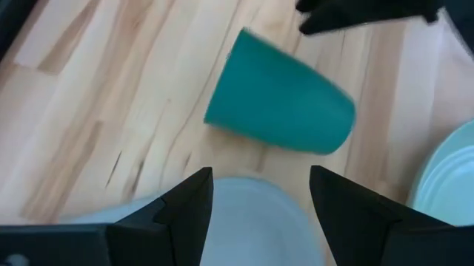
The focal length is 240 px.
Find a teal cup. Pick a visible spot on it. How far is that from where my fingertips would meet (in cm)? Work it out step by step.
Where the fingertips would meet: pixel (261, 177), depth: about 11.0 cm
Teal cup: pixel (277, 103), depth: about 15.8 cm
Forward = object depth - fingertip depth = 15.8 - 11.0 = 4.8 cm
Right of the fingertips: about 1.5 cm
Down from the fingertips: about -4.0 cm
Straight-line distance = sqrt(forward^2 + right^2 + down^2) = sqrt(4.8^2 + 1.5^2 + (-4.0)^2) = 6.4 cm
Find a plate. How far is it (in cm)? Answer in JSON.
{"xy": [441, 196], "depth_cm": 22.0}
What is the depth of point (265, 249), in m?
0.20
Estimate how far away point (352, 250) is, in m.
0.07
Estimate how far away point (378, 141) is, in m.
0.23
